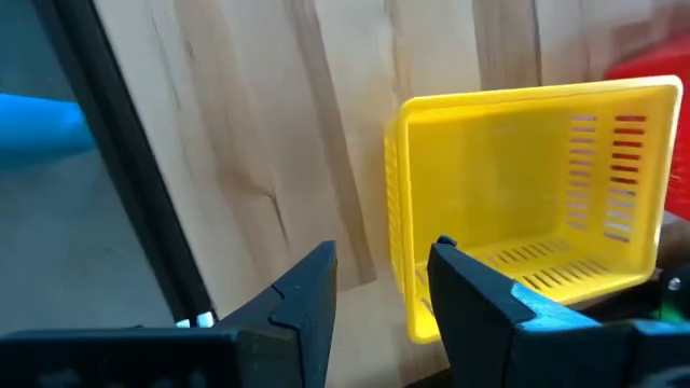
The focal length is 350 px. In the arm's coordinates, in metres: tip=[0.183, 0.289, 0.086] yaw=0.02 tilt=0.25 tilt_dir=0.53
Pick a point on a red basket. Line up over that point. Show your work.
Red basket: at (664, 60)
Spot straight below the gripper: (334, 190)
Error right in the image: about 0.191 m
Error up in the image: about 0.072 m
Image right, in the arm's axes = (cos(yaw), sin(yaw)) = (cos(0.02), sin(0.02)) = (1.000, 0.020)
Image up, in the arm's axes = (-sin(yaw), cos(yaw)) = (-0.020, 1.000)
Move = error right * image right + error up * image up = 0.191 * (1.000, 0.020) + 0.072 * (-0.020, 1.000) = (0.190, 0.076) m
Target = tip + move = (0.183, 0.289) + (0.190, 0.076) = (0.373, 0.365) m
Length of the move = sqrt(0.190^2 + 0.076^2) = 0.205 m
Lined up to begin with (within 0.02 m)? 0.205 >= 0.02, so no
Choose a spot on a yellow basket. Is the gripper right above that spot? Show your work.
Yellow basket: at (528, 167)
Spot straight below the gripper: (334, 190)
Error right in the image: about 0.129 m
Error up in the image: about 0.007 m
Image right, in the arm's axes = (cos(yaw), sin(yaw)) = (cos(0.02), sin(0.02)) = (1.000, 0.020)
Image up, in the arm's axes = (-sin(yaw), cos(yaw)) = (-0.020, 1.000)
Move = error right * image right + error up * image up = 0.129 * (1.000, 0.020) + 0.007 * (-0.020, 1.000) = (0.129, 0.010) m
Target = tip + move = (0.183, 0.289) + (0.129, 0.010) = (0.312, 0.299) m
Length of the move = sqrt(0.129^2 + 0.010^2) = 0.129 m
Lined up (within 0.02 m)? 0.129 >= 0.02, so no
